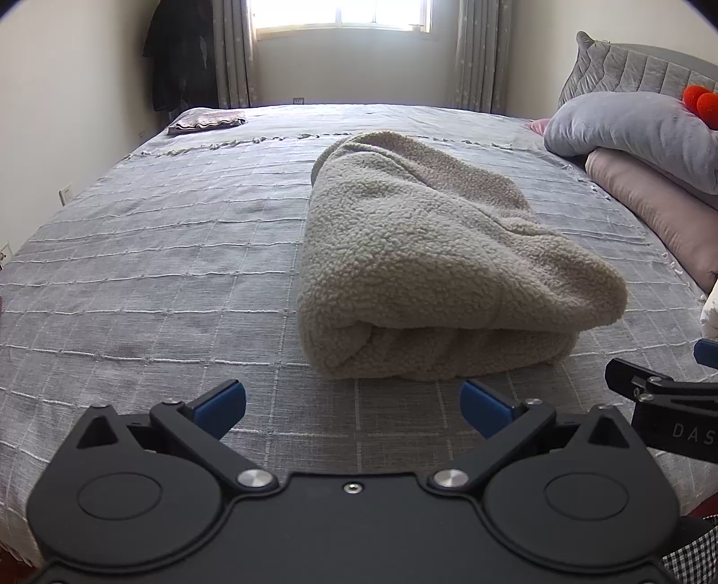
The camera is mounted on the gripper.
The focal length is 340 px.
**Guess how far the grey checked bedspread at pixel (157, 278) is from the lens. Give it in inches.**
15.4 in

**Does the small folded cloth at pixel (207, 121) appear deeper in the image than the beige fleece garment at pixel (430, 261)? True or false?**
True

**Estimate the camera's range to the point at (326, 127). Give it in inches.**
38.9 in

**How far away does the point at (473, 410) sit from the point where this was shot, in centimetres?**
12.6 cm

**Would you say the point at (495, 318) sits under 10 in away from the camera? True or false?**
True

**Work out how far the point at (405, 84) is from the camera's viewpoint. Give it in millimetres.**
2129 mm

